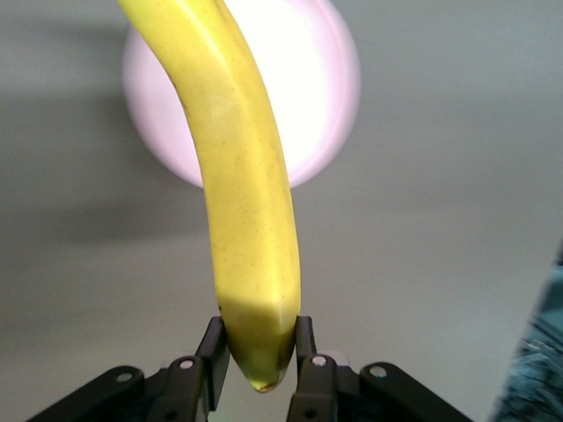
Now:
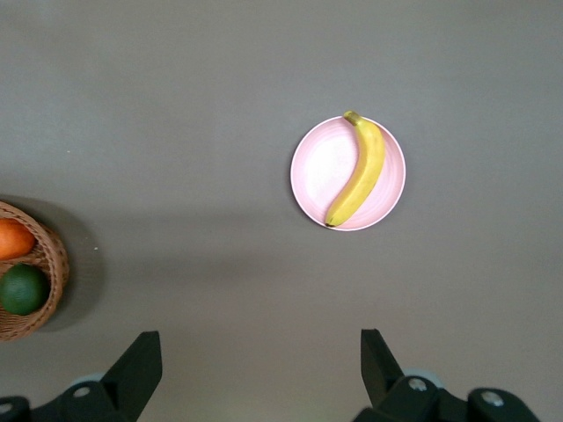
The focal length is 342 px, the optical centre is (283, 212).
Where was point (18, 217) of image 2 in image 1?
out of view
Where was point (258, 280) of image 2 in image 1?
[95, 286]
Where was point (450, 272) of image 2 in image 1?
[397, 242]
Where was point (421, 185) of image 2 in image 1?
[371, 115]
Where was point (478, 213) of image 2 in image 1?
[442, 158]
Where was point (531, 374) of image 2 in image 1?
[465, 343]
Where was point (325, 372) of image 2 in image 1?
[223, 390]
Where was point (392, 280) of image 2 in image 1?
[319, 262]
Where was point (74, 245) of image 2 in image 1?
out of view
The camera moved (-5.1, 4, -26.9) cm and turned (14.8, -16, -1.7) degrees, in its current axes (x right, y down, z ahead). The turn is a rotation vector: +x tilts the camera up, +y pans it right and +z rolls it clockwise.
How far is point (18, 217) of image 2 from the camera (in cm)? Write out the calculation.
Match in image 1: out of view, so can't triangulate
Estimated depth ≈ 54.5 cm
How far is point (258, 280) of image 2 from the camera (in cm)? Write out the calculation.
Match in image 1: (95, 286)
Lens distortion: small
With the camera's turn undone = (95, 286) rotated by (-14.8, 16, 1.7) degrees = (192, 368)
Parallax in y = 368 - 280 = 88 px
Pixels from centre = 368 - 212 = 156 px
Depth = (focal length × move down - pixels from centre × move ahead) / parallax = (342 × 4 - 156 × (-26.9)) / 88 = (1368 - (-4196.4)) / 88 = 5564.4 / 88 = 63.2 cm
